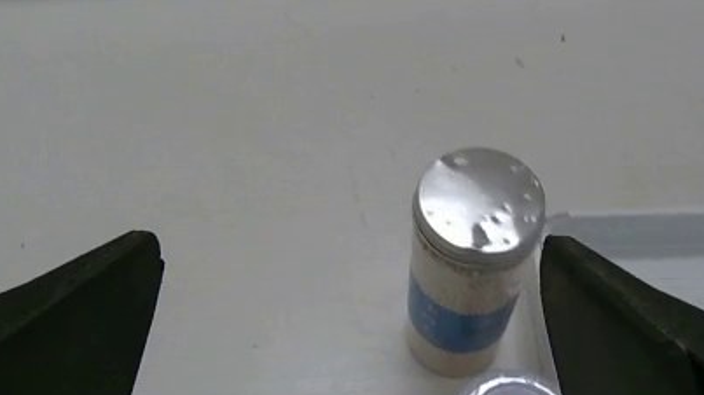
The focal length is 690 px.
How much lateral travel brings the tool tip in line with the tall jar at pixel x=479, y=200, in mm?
52 to the right

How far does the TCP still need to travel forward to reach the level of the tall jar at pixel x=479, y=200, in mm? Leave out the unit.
101

